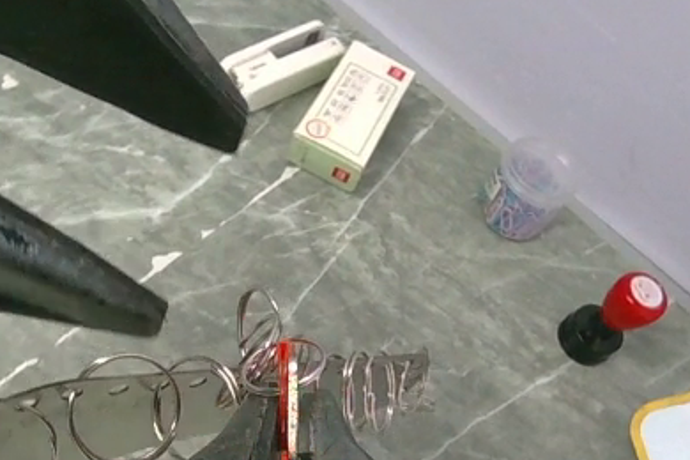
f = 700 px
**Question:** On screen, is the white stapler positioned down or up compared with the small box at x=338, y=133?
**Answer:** up

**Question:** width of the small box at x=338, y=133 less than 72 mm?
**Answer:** yes

